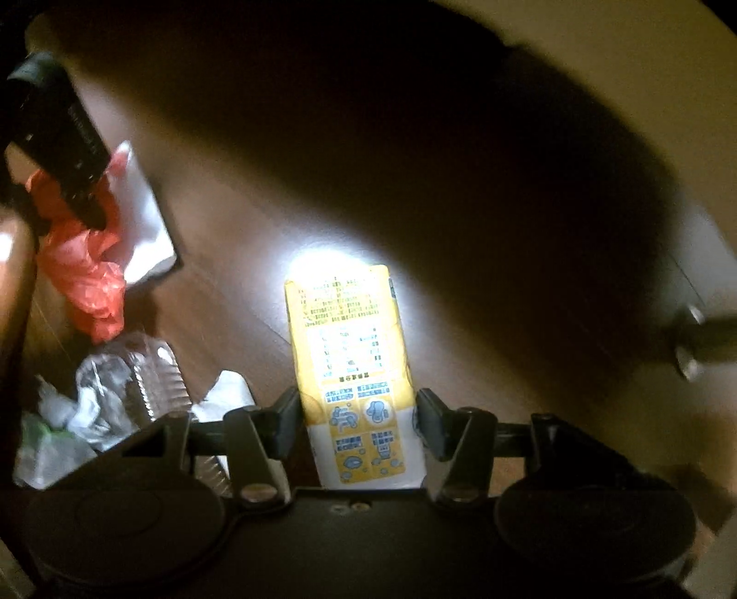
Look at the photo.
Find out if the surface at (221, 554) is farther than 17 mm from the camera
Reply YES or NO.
YES
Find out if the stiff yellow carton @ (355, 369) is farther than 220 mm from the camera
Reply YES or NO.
NO
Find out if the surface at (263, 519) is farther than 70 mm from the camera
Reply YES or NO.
NO
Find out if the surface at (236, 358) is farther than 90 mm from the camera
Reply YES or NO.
YES
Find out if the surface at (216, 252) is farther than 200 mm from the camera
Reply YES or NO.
YES
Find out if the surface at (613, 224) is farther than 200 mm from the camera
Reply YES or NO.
YES
